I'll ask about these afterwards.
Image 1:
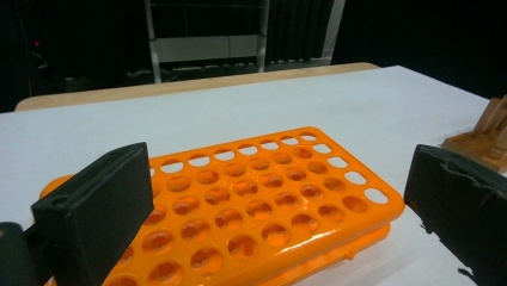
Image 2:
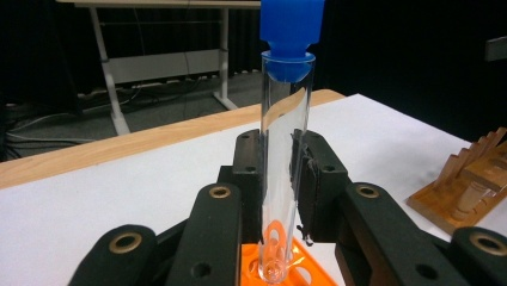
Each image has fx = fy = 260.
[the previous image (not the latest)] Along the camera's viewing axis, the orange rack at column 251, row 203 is 19 centimeters out.
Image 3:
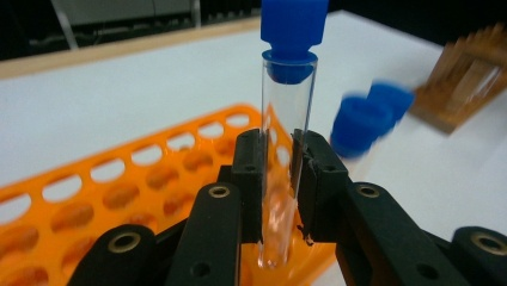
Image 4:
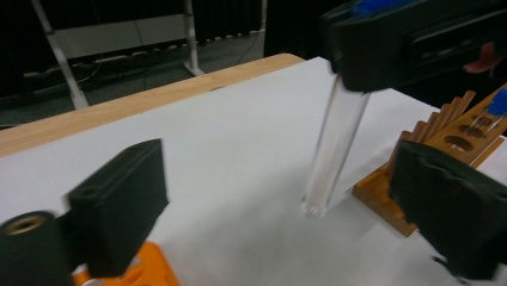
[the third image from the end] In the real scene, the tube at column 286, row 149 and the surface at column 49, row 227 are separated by 32 centimeters, point to point.
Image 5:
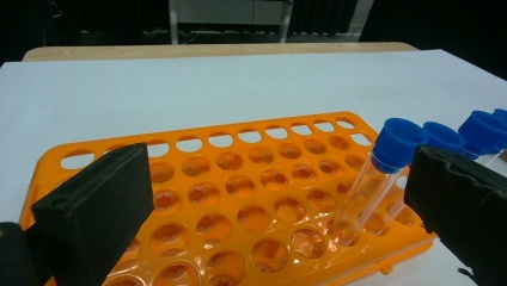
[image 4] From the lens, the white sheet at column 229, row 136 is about 35 centimeters away.
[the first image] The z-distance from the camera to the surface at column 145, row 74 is 208 centimeters.
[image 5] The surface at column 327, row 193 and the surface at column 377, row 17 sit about 151 centimeters from each other.
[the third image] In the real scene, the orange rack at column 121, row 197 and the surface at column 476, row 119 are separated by 38 centimeters, point to point.
